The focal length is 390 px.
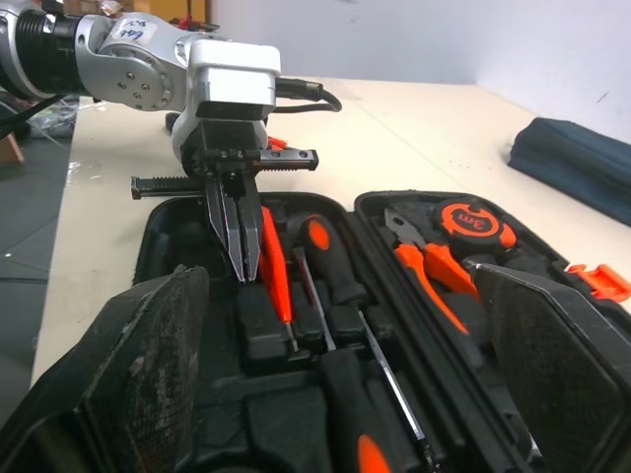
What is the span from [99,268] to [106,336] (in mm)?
221

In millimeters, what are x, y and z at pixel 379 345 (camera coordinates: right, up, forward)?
(35, -60, 216)

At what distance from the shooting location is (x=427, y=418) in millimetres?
187

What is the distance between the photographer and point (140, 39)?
0.267 meters

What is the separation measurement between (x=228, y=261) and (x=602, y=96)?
0.748 metres

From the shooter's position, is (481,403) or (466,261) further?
(466,261)

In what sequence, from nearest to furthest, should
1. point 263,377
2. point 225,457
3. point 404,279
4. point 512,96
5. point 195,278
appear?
point 195,278 → point 225,457 → point 263,377 → point 404,279 → point 512,96

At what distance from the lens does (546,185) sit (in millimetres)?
493

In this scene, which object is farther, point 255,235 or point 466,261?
point 466,261

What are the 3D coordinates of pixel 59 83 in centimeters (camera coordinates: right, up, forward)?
(-18.9, 11.4, 28.3)

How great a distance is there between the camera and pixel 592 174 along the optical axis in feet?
1.509

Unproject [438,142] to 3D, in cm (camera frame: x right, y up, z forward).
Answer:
(17.4, 13.6, 54.8)

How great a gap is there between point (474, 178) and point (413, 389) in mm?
341

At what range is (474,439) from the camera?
16.9 centimetres

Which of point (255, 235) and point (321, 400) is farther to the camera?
point (255, 235)

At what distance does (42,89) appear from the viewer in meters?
0.286

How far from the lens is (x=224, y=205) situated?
0.769 ft

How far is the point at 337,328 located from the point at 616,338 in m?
0.161

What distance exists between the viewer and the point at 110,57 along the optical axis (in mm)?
264

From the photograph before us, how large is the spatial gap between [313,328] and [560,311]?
0.511ft

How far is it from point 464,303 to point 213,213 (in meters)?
0.167

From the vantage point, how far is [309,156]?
0.261 metres

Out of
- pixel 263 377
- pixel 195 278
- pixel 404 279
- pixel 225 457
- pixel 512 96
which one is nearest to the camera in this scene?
pixel 195 278
